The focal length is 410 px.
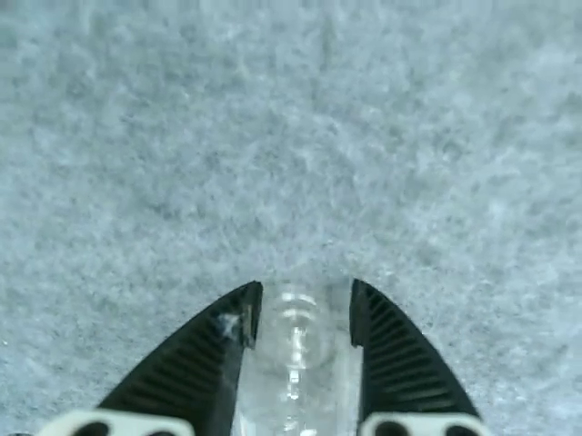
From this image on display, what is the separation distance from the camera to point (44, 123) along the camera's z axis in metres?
0.115

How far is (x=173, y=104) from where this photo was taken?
0.106m

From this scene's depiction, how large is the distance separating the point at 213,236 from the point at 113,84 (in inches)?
1.98

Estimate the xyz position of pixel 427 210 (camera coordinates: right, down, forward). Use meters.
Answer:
(0.035, -0.002, 0.112)

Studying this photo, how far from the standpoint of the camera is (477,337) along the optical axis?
134 millimetres

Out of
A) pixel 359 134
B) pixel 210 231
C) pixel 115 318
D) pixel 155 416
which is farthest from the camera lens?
pixel 115 318

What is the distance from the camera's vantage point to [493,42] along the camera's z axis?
8.8cm

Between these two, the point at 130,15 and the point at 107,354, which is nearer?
the point at 130,15

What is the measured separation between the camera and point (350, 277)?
0.423 ft

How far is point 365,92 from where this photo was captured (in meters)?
0.098

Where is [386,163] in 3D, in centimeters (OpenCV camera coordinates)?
(2.2, -1.4, 10.6)

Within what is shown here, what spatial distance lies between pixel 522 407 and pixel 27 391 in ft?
0.713

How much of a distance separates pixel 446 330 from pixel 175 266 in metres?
0.092

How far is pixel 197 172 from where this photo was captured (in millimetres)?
116

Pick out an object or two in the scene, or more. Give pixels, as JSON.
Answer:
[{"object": "clear bottle", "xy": [296, 353]}]

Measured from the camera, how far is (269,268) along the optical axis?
0.132m

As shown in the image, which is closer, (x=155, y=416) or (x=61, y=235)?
(x=155, y=416)

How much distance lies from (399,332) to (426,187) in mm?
38
